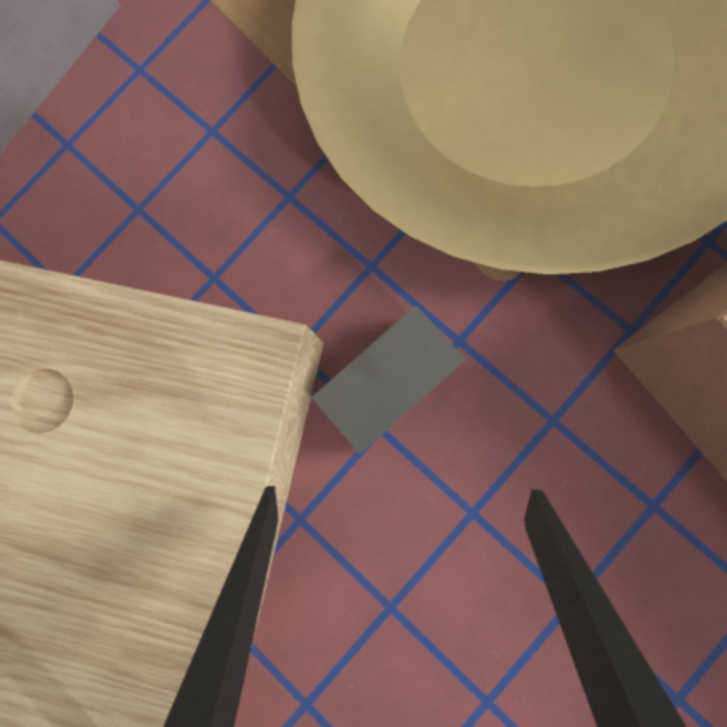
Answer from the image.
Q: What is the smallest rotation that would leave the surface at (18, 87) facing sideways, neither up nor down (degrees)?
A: 0 degrees
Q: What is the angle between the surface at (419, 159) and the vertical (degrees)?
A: 67 degrees
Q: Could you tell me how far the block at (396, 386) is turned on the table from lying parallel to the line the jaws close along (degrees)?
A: 42 degrees
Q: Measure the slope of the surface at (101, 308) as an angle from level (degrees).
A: 0 degrees
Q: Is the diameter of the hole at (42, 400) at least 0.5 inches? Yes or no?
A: yes
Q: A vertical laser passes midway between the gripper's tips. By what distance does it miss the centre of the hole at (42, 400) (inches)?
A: 4.8 inches
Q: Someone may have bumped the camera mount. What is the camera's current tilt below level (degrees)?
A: 82 degrees
